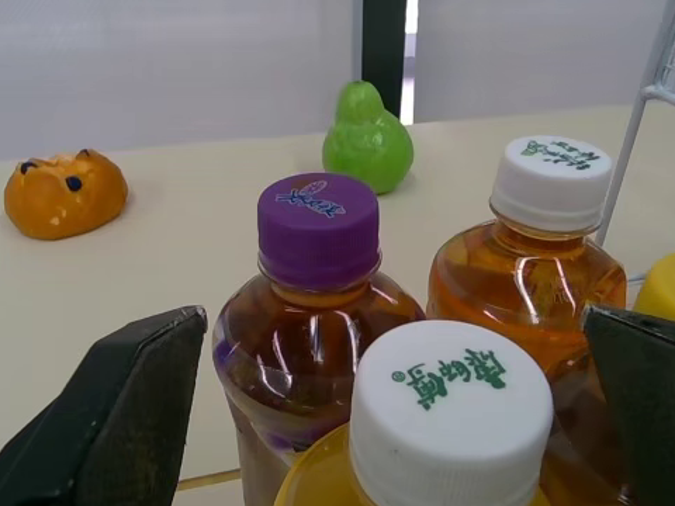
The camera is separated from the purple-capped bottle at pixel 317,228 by 4.7 inches.
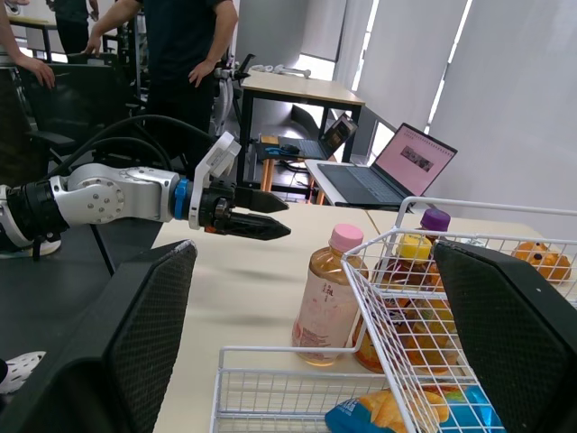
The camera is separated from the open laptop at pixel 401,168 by 48.8 inches.
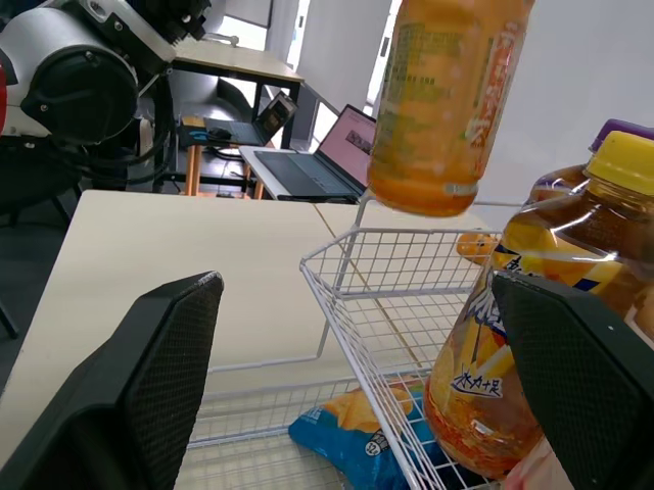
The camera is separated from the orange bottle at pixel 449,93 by 6.1 inches.
